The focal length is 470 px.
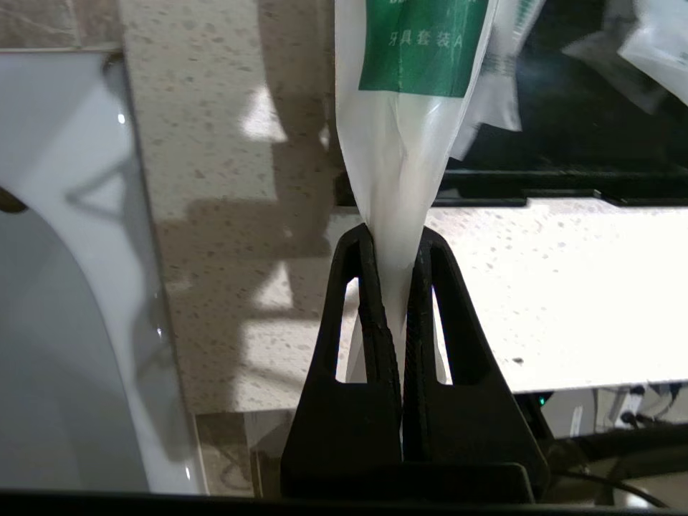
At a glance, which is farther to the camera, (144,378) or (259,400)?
(144,378)

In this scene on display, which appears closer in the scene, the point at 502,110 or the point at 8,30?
the point at 502,110

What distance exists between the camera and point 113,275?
19.71 inches

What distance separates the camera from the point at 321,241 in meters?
0.259

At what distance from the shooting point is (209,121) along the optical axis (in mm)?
234

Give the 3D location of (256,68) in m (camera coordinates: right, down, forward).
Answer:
(-0.042, -0.093, 0.226)

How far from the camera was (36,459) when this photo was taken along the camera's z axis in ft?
3.489

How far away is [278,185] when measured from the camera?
0.247 meters

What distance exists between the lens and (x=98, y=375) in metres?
1.020

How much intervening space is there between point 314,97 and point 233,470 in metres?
0.567

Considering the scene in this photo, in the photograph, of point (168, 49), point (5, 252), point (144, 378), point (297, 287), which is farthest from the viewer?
point (5, 252)

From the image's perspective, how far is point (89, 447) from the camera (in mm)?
1061

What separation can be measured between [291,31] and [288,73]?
19 millimetres

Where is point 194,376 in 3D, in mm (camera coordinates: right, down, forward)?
(-91, 73, 286)

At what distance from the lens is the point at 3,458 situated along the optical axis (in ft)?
3.473

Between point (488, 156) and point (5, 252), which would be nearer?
point (488, 156)

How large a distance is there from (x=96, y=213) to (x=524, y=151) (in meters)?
0.417

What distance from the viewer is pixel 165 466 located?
585 millimetres

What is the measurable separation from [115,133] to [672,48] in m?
0.443

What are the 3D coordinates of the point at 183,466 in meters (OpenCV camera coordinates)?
(-0.202, 0.263, 0.584)

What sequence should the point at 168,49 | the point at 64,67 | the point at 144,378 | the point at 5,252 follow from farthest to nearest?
the point at 5,252
the point at 144,378
the point at 64,67
the point at 168,49

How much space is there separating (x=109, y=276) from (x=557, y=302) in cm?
44.2

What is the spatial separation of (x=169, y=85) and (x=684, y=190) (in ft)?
0.865
